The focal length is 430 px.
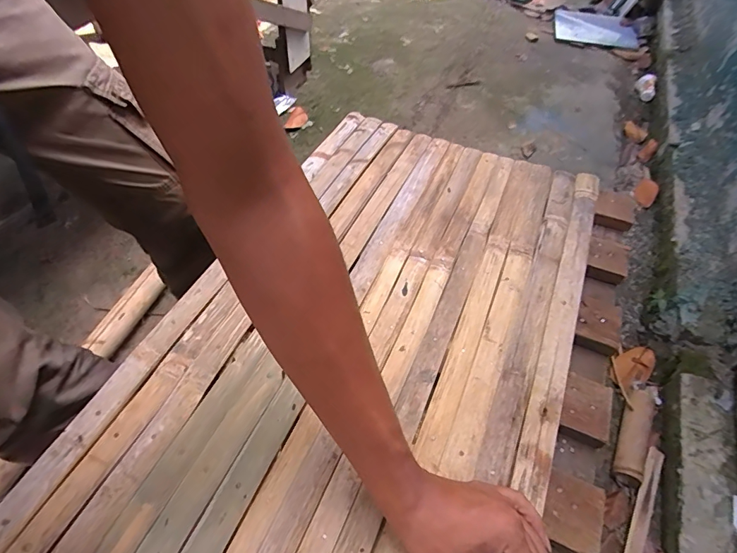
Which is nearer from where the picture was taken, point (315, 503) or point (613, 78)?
point (315, 503)

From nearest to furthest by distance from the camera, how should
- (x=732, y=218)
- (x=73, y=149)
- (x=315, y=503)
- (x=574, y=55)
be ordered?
(x=315, y=503) → (x=73, y=149) → (x=732, y=218) → (x=574, y=55)

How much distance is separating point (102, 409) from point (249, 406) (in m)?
0.138

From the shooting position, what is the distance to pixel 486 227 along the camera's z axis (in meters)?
0.561

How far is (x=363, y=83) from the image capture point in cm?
166.9

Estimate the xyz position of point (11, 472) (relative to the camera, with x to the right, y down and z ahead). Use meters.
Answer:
(-0.603, 0.332, 0.727)

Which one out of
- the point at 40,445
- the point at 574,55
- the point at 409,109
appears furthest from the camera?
the point at 574,55

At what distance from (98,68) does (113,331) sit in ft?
2.072

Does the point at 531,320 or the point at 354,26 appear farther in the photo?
the point at 354,26

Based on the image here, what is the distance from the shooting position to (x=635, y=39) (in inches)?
73.44

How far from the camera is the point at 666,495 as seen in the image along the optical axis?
2.484ft

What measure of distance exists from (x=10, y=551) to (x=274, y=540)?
0.205m

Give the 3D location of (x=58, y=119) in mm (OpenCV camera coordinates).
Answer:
(-310, -157, 430)

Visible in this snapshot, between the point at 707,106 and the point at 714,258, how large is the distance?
0.697 m

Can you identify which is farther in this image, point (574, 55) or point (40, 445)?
point (574, 55)

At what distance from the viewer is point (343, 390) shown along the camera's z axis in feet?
0.951

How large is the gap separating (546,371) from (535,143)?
4.038 feet

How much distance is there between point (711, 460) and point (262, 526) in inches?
31.90

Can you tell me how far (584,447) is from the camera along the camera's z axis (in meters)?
0.419

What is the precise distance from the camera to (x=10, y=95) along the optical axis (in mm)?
402

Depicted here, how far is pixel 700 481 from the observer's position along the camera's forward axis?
2.382ft

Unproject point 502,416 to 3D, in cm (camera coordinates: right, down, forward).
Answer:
(12.9, 13.5, 41.0)

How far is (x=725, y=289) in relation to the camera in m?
0.897
